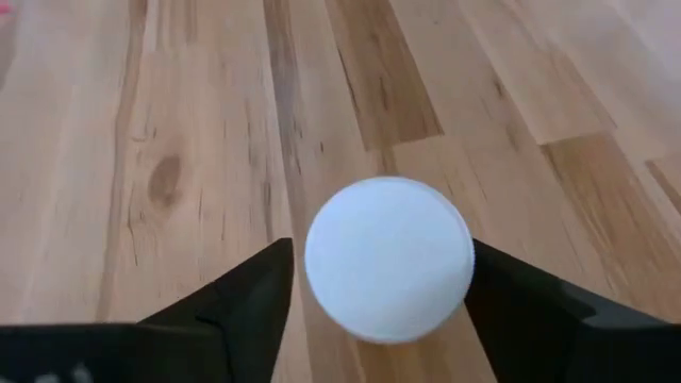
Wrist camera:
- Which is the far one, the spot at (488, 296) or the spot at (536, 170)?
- The spot at (536, 170).
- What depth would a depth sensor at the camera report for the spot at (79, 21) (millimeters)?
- 255 mm.
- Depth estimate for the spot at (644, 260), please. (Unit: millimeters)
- 148 mm.
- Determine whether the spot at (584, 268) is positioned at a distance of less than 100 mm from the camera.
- No.
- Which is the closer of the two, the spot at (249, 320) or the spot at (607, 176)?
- The spot at (249, 320).
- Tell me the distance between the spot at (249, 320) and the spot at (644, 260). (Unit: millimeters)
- 167 mm.
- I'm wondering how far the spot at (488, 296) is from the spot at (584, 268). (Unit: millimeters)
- 92 mm.
